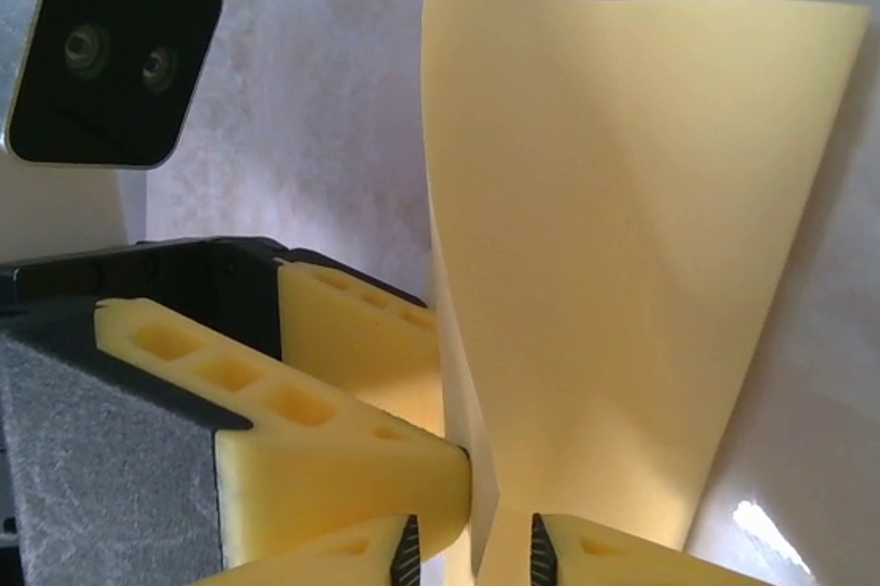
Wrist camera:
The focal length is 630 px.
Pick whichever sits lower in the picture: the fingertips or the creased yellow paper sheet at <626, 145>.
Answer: The fingertips.
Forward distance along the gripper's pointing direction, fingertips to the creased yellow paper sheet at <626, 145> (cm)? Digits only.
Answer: 4.6
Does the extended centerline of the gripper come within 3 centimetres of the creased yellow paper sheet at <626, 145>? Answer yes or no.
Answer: No.
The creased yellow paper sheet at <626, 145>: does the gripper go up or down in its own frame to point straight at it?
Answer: up
